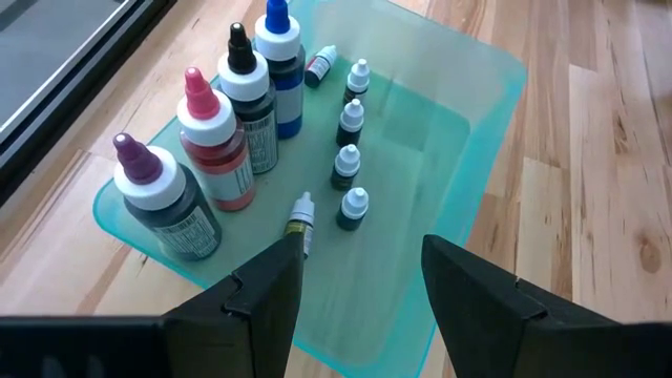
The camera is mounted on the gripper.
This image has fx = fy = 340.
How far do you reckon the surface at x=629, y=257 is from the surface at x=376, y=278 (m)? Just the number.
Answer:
0.210
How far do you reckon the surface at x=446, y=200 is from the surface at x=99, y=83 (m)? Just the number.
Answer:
0.305
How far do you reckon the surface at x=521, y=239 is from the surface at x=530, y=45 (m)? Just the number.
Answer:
0.238
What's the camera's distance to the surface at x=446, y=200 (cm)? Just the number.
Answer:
27.5
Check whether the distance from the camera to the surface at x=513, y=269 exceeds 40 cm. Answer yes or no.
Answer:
no
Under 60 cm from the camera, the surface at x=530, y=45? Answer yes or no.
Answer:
yes
